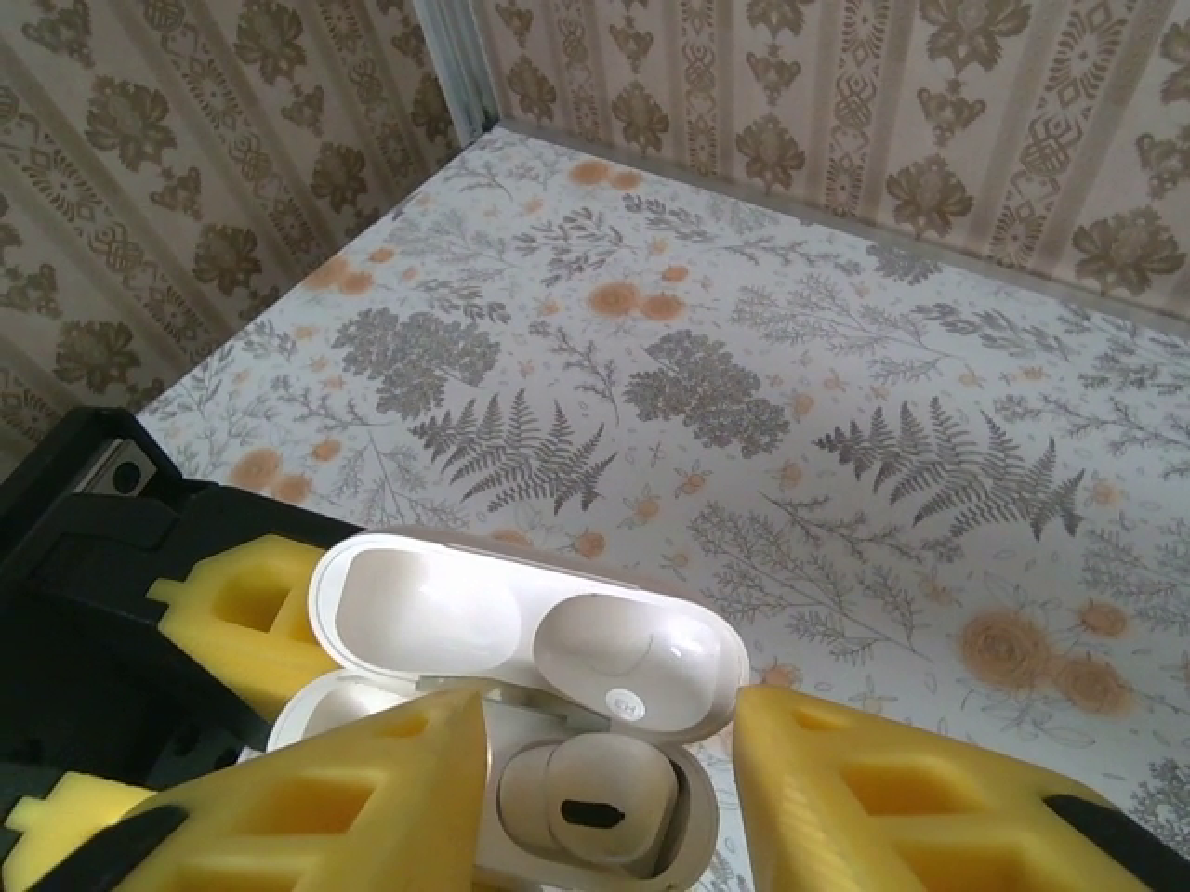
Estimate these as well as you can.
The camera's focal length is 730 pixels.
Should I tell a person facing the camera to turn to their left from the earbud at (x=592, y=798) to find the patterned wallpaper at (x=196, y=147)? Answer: No.
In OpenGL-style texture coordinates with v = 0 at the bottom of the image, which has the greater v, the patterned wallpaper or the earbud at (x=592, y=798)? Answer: The patterned wallpaper.
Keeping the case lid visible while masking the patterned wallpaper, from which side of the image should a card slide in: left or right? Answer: Left.
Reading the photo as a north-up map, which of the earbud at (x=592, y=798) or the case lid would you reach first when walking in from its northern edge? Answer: The case lid.
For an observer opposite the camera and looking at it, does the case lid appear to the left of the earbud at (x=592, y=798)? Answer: No.
